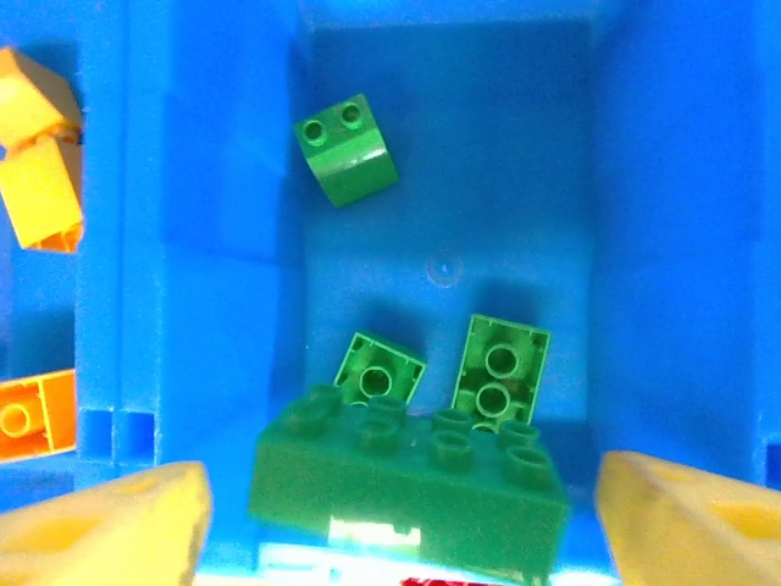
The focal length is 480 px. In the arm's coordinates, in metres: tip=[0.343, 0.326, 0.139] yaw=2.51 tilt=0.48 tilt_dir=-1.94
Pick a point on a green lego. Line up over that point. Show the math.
Green lego: at (505, 353)
Going straight down, the gripper lands at: (402, 480)
Offset right in the picture ≈ 0.028 m
Offset up in the picture ≈ 0.014 m
Picture right, in the arm's axes = (cos(yaw), sin(yaw)) = (cos(2.51), sin(2.51)) = (-0.807, 0.590)
Picture up, in the arm's axes = (-sin(yaw), cos(yaw)) = (-0.590, -0.807)
Move = offset right × picture right + offset up × picture up = 0.028 × (-0.807, 0.590) + 0.014 × (-0.590, -0.807) = (-0.031, 0.005) m
Goal = tip + move = (0.343, 0.326) + (-0.031, 0.005) = (0.312, 0.331) m
Distance to move = √((-0.031)² + 0.005²) = 0.031 m
Lined up already (within 0.02 m)? 0.031 ≥ 0.02, so no
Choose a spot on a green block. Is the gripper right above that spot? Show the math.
Green block: at (343, 145)
Going straight down, the gripper lands at: (402, 480)
Offset right in the picture ≈ -0.033 m
Offset up in the picture ≈ 0.098 m
Picture right, in the arm's axes = (cos(yaw), sin(yaw)) = (cos(2.51), sin(2.51)) = (-0.807, 0.590)
Picture up, in the arm's axes = (-sin(yaw), cos(yaw)) = (-0.590, -0.807)
Move = offset right × picture right + offset up × picture up = -0.033 × (-0.807, 0.590) + 0.098 × (-0.590, -0.807) = (-0.031, -0.099) m
Goal = tip + move = (0.343, 0.326) + (-0.031, -0.099) = (0.312, 0.227) m
Distance to move = √((-0.031)² + (-0.099)²) = 0.104 m
Lined up (within 0.02 m)? 0.104 ≥ 0.02, so no
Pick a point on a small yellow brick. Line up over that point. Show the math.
Small yellow brick: at (39, 173)
Going straight down, the gripper lands at: (402, 480)
Offset right in the picture ≈ -0.164 m
Offset up in the picture ≈ 0.094 m
Picture right, in the arm's axes = (cos(yaw), sin(yaw)) = (cos(2.51), sin(2.51)) = (-0.807, 0.590)
Picture up, in the arm's axes = (-sin(yaw), cos(yaw)) = (-0.590, -0.807)
Move = offset right × picture right + offset up × picture up = -0.164 × (-0.807, 0.590) + 0.094 × (-0.590, -0.807) = (0.077, -0.173) m
Goal = tip + move = (0.343, 0.326) + (0.077, -0.173) = (0.420, 0.153) m
Distance to move = √(0.077² + (-0.173)²) = 0.189 m
Lined up already (within 0.02 m)? 0.189 ≥ 0.02, so no
